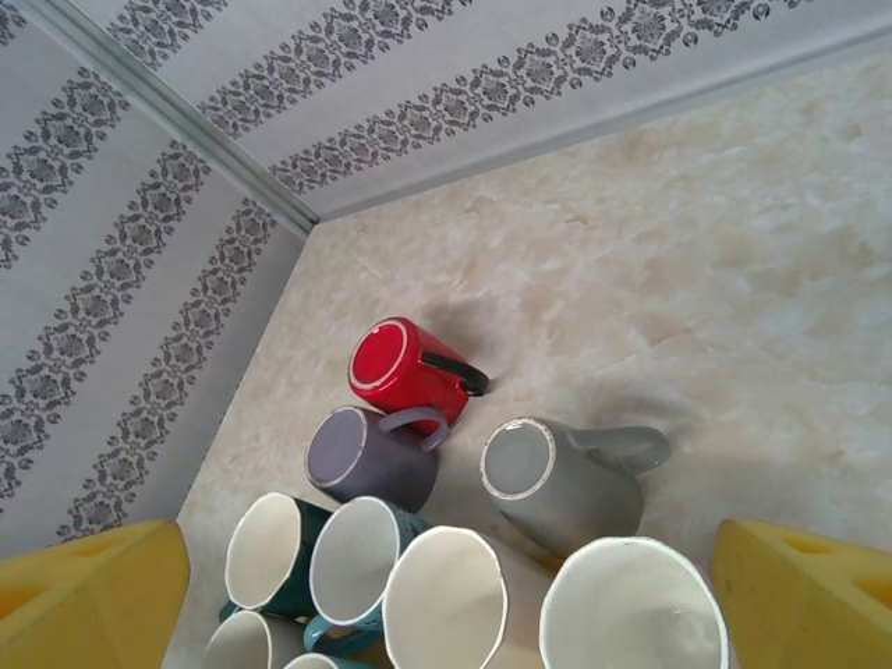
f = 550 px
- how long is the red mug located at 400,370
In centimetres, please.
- about 11.3 cm
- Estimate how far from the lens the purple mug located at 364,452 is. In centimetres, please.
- about 43.8 cm
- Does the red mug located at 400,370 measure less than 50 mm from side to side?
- no
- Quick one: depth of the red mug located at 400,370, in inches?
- about 18.3 in
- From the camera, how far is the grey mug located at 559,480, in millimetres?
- about 313 mm
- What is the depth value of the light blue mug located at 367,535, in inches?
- about 15.4 in
